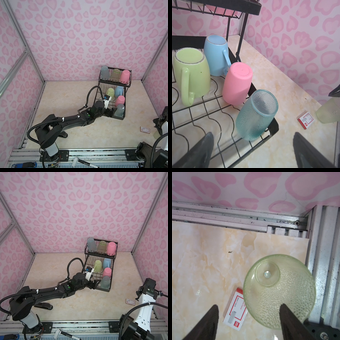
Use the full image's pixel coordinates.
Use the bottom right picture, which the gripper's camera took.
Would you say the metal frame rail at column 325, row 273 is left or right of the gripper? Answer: right
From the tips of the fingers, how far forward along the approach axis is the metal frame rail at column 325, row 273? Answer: 0.094 m
